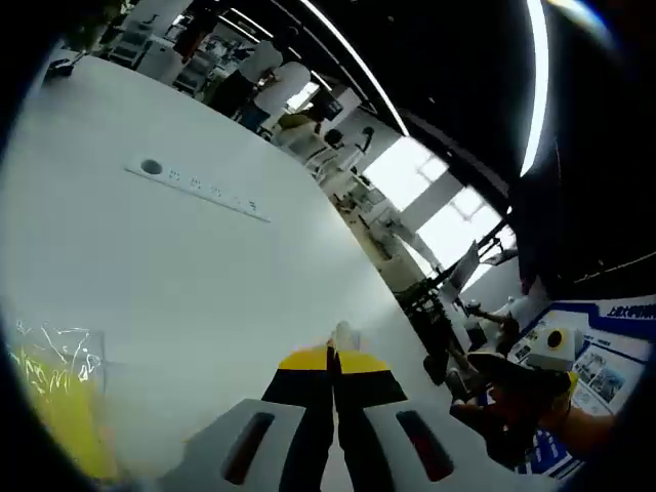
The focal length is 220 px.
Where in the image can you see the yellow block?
(56, 410)

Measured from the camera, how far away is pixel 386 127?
559.7 centimetres

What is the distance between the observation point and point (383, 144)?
5.535 meters

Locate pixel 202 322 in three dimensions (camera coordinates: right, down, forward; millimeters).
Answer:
(-126, 74, 174)

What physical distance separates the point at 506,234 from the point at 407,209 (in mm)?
2430

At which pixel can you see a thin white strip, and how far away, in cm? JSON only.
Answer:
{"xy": [200, 188], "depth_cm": 30.4}

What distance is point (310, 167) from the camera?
2.975 metres

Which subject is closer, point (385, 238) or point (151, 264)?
point (151, 264)

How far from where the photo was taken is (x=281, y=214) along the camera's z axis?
47.3 cm

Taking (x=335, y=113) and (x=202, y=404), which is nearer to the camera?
(x=202, y=404)

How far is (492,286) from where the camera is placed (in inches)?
139.21

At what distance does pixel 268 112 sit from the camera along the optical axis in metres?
2.067

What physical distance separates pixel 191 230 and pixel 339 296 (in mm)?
294

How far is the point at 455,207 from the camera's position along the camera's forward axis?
172.30 inches

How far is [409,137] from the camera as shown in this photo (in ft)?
17.033

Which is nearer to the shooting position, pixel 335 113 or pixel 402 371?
pixel 402 371

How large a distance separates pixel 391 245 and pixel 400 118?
3158 millimetres

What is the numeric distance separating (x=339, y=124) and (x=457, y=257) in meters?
5.435

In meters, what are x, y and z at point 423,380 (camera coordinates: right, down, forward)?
(0.225, 0.330, 0.425)
